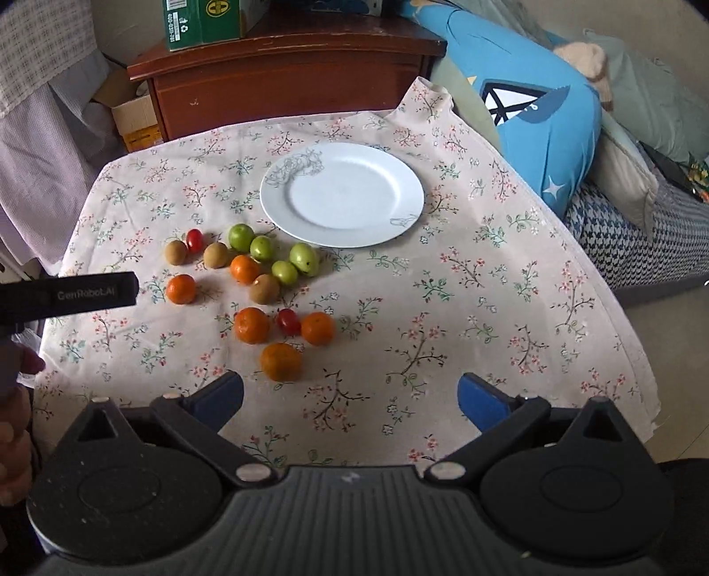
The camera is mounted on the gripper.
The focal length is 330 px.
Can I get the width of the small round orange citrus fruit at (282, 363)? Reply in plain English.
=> About 0.035 meters.
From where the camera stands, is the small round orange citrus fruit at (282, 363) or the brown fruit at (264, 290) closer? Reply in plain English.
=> The closer one is the small round orange citrus fruit.
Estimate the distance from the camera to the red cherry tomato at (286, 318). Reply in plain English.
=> Roughly 0.297 meters from the viewpoint.
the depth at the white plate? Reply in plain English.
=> Roughly 0.406 meters.
